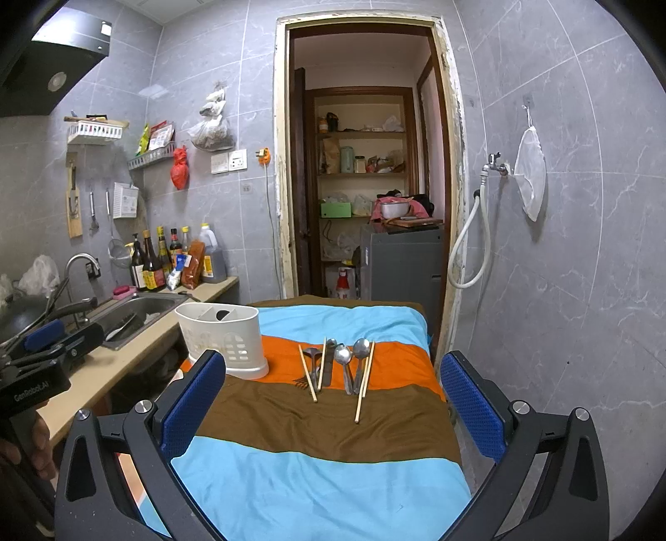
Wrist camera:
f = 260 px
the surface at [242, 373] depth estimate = 44.3 cm.
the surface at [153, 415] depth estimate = 6.0 cm.
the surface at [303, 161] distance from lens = 161.4 cm.
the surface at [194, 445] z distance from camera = 27.6 cm.
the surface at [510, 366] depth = 68.0 cm.
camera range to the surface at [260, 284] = 109.1 cm.
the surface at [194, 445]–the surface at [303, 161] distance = 169.6 cm.
